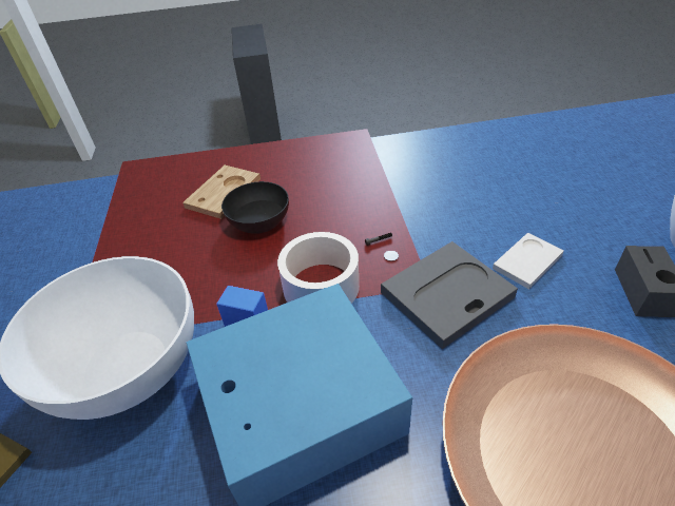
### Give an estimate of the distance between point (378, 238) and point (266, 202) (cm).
~18.1 cm

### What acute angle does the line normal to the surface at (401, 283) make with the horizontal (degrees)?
~90°

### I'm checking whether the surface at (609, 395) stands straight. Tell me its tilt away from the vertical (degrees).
~90°

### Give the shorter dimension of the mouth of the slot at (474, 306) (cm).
~1.3 cm

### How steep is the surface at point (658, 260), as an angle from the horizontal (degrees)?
~1°

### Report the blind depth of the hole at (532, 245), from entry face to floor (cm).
~0.3 cm

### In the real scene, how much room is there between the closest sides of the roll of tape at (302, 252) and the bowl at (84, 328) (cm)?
~10.1 cm

